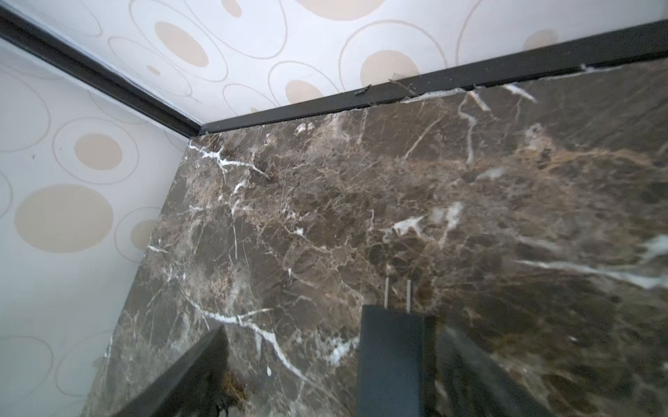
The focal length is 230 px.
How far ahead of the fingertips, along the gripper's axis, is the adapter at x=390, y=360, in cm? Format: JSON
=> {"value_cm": 0.8}
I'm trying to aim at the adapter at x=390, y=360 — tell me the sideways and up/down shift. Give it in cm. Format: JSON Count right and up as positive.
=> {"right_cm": 2.9, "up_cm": -2.7}
